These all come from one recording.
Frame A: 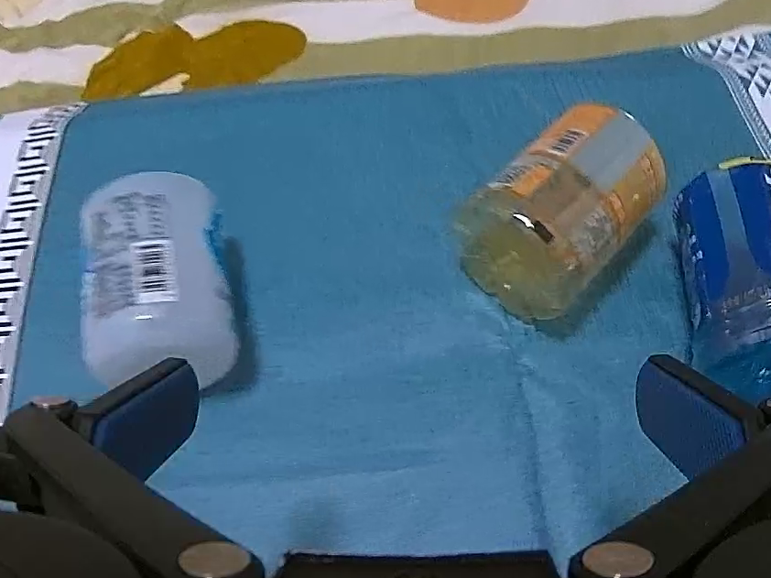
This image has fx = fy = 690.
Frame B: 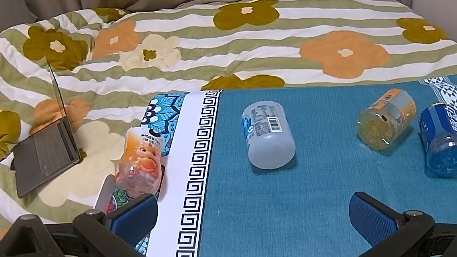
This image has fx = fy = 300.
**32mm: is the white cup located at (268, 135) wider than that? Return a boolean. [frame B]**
True

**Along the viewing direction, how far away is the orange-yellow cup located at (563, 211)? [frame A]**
Looks like 248mm.

